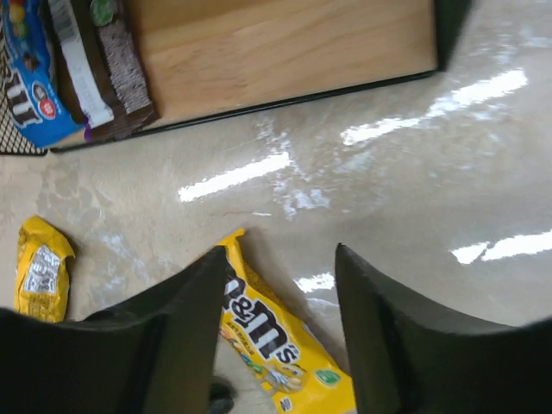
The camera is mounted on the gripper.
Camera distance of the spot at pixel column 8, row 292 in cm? Its depth is about 32.4 centimetres.
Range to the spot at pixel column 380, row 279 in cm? It's 10.2 centimetres away.
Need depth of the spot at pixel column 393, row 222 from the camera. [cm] I'd estimate 19.0 centimetres.
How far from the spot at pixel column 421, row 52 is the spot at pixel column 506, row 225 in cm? About 9.7 centimetres, straight-line.
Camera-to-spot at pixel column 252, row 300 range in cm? Estimated at 20.7 centimetres.
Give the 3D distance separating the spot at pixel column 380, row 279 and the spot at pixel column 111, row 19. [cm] About 21.7 centimetres.
